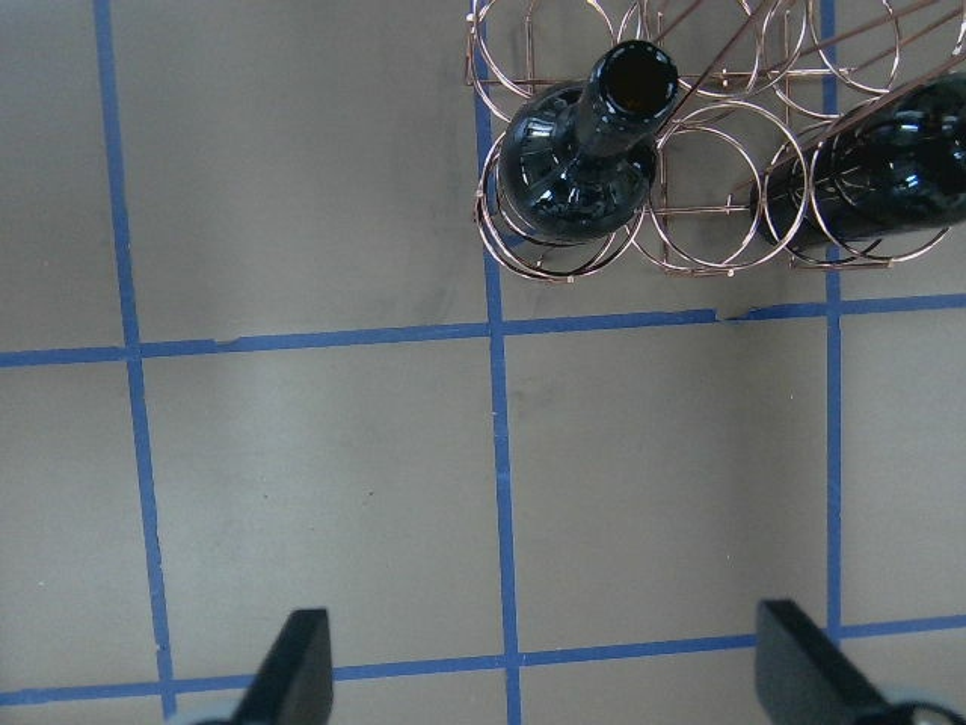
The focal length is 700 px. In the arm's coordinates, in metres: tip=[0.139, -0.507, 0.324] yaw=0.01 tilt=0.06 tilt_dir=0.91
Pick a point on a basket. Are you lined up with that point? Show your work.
Basket: pixel (679, 227)
Spot straight below the gripper: (487, 426)
Error right in the image ≈ 0.134 m
Error up in the image ≈ 0.136 m
Image right, in the arm's axes = (cos(yaw), sin(yaw)) = (cos(0.01), sin(0.01)) = (1.000, 0.010)
Image up, in the arm's axes = (-sin(yaw), cos(yaw)) = (-0.010, 1.000)
Move = error right × image right + error up × image up = 0.134 × (1.000, 0.010) + 0.136 × (-0.010, 1.000) = (0.133, 0.137) m
Goal = tip + move = (0.139, -0.507) + (0.133, 0.137) = (0.272, -0.370) m
Distance to move = √(0.133² + 0.137²) = 0.191 m
Lined up (within 0.02 m)? 0.191 ≥ 0.02, so no
